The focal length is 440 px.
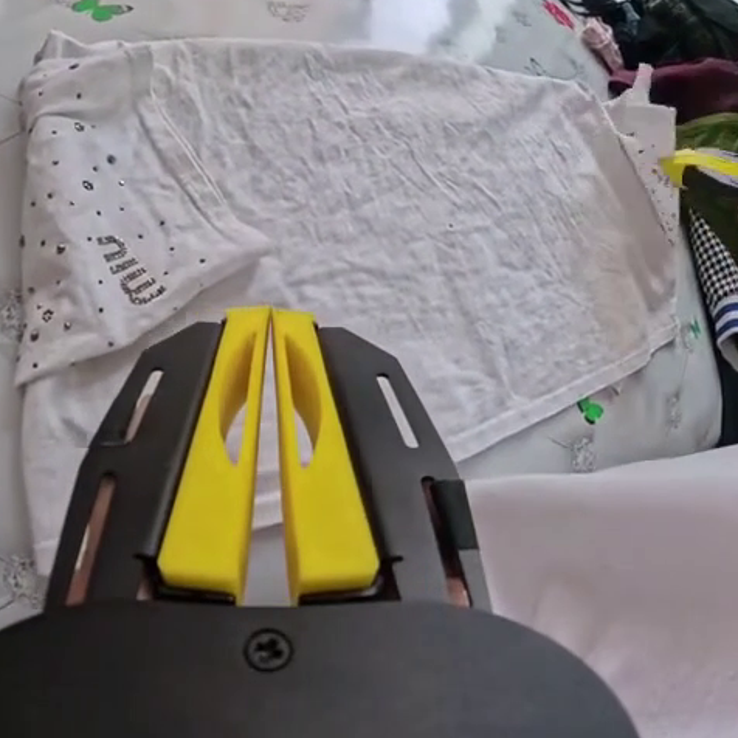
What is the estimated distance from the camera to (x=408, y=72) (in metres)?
0.360

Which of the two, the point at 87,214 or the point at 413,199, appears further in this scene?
the point at 413,199

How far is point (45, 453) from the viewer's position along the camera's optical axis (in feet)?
0.597

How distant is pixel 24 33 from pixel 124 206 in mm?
202

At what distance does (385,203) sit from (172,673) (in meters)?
0.318

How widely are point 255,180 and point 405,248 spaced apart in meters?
0.120

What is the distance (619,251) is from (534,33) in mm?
372

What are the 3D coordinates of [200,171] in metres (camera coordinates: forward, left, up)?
(0.255, 0.109, 0.132)

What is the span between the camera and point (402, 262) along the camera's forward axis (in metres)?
0.310

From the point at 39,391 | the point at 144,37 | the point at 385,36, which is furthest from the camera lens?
the point at 385,36

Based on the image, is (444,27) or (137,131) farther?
(444,27)

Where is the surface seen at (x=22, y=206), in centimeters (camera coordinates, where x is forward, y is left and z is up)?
(19.8, 21.1, 9.7)

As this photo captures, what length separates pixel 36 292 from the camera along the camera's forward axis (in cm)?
18.5

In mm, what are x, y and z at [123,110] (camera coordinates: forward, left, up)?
(229, 162, 175)

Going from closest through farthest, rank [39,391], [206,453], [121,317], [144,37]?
[206,453] → [39,391] → [121,317] → [144,37]

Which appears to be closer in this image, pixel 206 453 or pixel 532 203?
pixel 206 453

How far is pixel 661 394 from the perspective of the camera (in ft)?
1.488

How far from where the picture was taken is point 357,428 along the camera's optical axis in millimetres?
89

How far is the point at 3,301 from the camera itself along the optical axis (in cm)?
18.8

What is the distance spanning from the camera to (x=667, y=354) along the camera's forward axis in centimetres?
47.8

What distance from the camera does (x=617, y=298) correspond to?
0.439m

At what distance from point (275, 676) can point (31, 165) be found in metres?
0.271

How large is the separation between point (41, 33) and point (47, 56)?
7.0 cm
